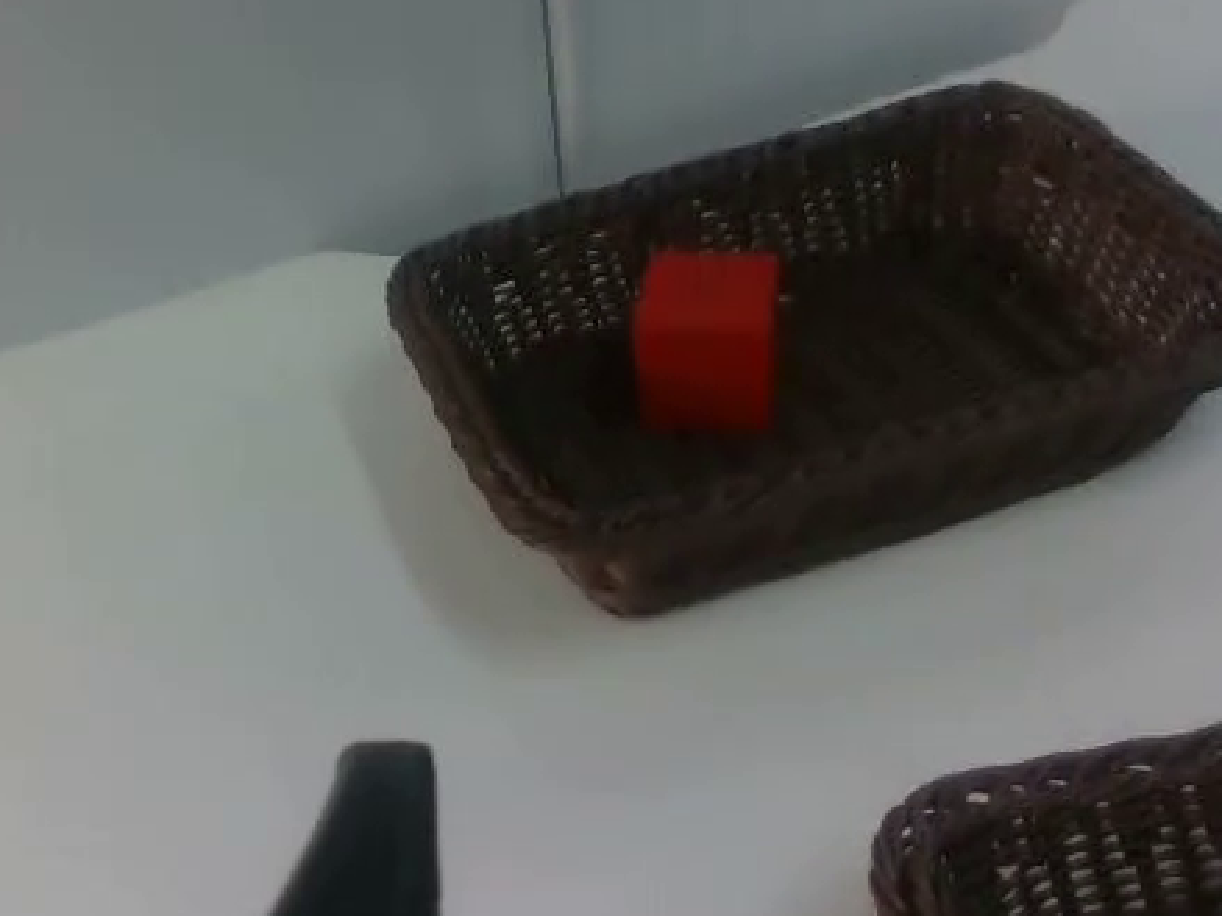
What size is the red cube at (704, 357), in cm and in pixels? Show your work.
Actual size ≈ 6.6 cm
Edge pixels: (702, 431), (707, 255)
Size in pixels = √((707 − 702)² + (431 − 255)²) = 176 px
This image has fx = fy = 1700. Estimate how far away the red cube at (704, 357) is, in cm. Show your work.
Distance = focal length × actual size ÷ size in pixels = 1700 × 6.6 ÷ 176 = 63.8 cm
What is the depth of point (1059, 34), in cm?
86.7
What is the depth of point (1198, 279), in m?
0.623
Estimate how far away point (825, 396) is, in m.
0.661
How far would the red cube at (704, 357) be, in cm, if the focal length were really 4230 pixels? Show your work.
Distance = focal length × actual size ÷ size in pixels = 4230 × 6.6 ÷ 176 = 158.6 cm
